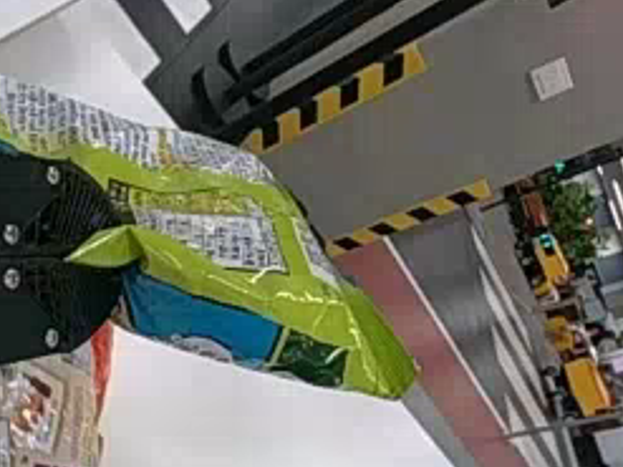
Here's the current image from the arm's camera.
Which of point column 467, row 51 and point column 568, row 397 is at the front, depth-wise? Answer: point column 467, row 51
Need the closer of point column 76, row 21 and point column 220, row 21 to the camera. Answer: point column 76, row 21
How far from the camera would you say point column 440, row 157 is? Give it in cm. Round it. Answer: approximately 226 centimeters
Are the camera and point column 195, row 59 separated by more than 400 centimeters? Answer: no
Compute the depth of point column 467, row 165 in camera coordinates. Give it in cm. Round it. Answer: approximately 226 centimeters
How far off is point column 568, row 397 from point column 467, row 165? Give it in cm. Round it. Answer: approximately 592 centimeters
